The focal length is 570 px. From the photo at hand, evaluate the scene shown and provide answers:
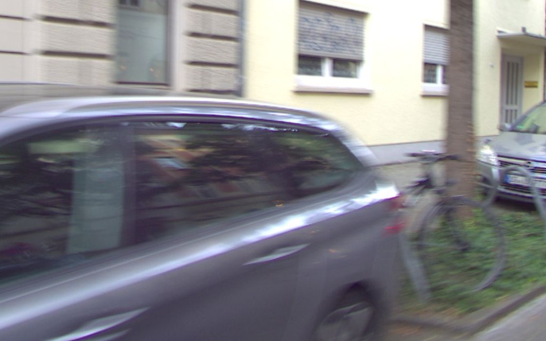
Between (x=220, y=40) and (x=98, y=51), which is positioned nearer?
(x=98, y=51)

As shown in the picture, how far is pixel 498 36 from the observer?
1530cm

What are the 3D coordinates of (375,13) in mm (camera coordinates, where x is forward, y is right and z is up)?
(11069, 1935, 2910)

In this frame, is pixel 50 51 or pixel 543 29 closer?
pixel 50 51

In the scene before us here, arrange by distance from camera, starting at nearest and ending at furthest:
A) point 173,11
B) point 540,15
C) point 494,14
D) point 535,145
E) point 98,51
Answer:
point 98,51 → point 173,11 → point 535,145 → point 494,14 → point 540,15

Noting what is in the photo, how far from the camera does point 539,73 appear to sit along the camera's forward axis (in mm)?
17905

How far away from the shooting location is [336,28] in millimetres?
10336

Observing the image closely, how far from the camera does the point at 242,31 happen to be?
8.30 m

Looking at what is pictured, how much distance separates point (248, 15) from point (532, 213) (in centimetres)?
458

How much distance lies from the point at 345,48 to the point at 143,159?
7.88 meters

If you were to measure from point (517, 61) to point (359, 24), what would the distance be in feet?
28.4

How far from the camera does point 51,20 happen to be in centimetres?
593

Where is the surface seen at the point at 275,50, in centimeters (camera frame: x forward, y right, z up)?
(904, 2, 185)

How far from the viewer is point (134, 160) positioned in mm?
3293

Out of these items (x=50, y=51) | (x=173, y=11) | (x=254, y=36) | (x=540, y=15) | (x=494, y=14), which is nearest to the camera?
(x=50, y=51)

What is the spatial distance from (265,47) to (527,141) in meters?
3.78

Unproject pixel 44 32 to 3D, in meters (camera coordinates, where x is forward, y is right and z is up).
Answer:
(5.87, -2.51, 1.44)

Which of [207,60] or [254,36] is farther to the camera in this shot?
[254,36]

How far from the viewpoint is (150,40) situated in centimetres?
739

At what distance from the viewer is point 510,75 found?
17.3 m

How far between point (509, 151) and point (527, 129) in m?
0.75

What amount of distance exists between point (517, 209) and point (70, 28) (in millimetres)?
6110

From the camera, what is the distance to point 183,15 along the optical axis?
7.39m
